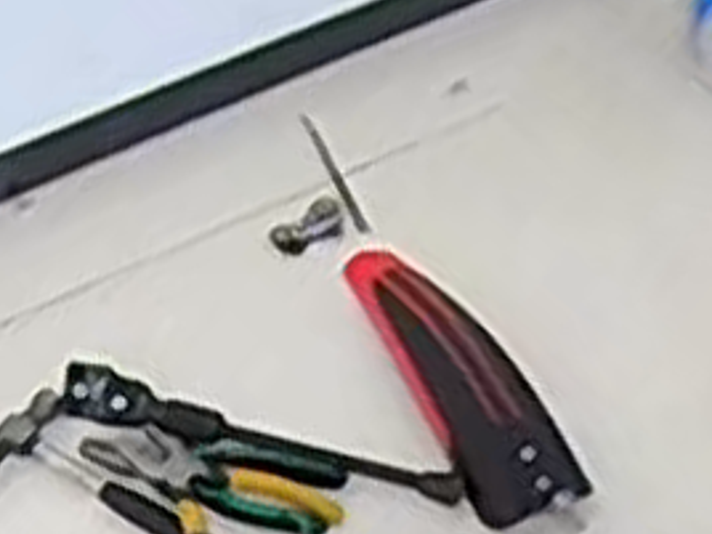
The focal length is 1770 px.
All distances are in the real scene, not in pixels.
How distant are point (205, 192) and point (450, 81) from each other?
0.257 metres

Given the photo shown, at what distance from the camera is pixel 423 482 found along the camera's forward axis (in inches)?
49.10

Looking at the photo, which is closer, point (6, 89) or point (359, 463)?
point (359, 463)

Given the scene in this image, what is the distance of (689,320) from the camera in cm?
133.4

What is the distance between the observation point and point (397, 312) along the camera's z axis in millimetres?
1303

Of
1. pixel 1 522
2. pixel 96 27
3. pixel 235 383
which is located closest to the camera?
pixel 1 522

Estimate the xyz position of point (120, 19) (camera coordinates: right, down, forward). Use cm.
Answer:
(-20.4, -21.5, 153.3)

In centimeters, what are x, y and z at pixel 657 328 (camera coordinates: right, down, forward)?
(22.1, 4.5, 133.7)

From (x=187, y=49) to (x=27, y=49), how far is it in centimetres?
19.9

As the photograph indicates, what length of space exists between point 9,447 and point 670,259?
50.6cm

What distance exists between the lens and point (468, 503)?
1231 millimetres

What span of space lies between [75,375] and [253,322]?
0.512 ft

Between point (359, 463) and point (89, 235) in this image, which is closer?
point (359, 463)

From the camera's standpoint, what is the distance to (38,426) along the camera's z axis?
127.3cm

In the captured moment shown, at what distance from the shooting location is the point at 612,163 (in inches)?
53.62

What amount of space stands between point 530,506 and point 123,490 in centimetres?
28.0

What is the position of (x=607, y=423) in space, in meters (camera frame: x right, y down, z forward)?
(0.183, 0.115, 1.328)

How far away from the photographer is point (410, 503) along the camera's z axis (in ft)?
4.021

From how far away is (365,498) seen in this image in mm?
1237

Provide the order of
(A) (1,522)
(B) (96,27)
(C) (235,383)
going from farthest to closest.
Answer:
(B) (96,27) → (C) (235,383) → (A) (1,522)

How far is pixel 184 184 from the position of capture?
1.499 meters

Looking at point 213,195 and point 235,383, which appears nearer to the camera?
point 235,383

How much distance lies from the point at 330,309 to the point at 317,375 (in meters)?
0.059
